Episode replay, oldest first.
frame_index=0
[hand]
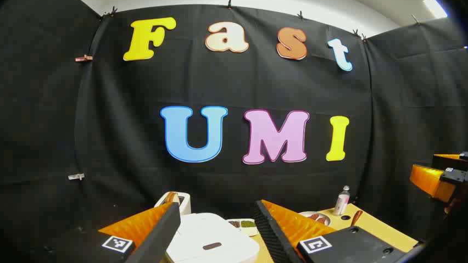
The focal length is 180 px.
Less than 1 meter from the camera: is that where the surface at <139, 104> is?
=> yes
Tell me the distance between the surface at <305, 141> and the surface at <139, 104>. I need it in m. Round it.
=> It comes to 0.89 meters.
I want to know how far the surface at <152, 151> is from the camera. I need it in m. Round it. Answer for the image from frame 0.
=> Maybe 0.80 meters.
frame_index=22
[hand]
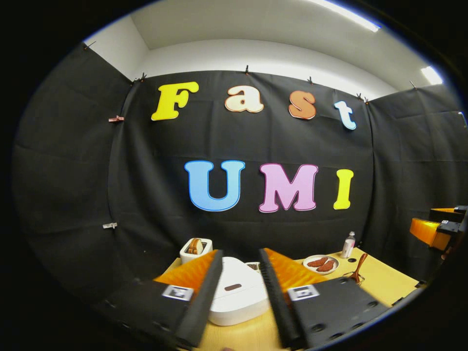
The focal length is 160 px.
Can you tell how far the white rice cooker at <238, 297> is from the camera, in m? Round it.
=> Roughly 0.31 meters from the viewpoint.
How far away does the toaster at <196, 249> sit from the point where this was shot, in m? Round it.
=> 0.61 meters.
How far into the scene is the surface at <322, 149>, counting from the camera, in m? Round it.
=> 0.84 meters or so.
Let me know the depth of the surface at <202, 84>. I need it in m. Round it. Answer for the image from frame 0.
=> That's 0.83 meters.
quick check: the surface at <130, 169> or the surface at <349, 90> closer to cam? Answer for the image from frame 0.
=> The surface at <130, 169>, by the look of it.
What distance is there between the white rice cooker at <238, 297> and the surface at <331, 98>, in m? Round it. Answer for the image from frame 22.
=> I get 1.40 meters.
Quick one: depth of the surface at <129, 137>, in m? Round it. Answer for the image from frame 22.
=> It's roughly 0.81 meters from the lens.
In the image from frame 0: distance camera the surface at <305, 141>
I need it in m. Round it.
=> Roughly 0.89 meters.
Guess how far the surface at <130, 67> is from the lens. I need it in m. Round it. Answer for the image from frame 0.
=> Roughly 0.77 meters from the viewpoint.
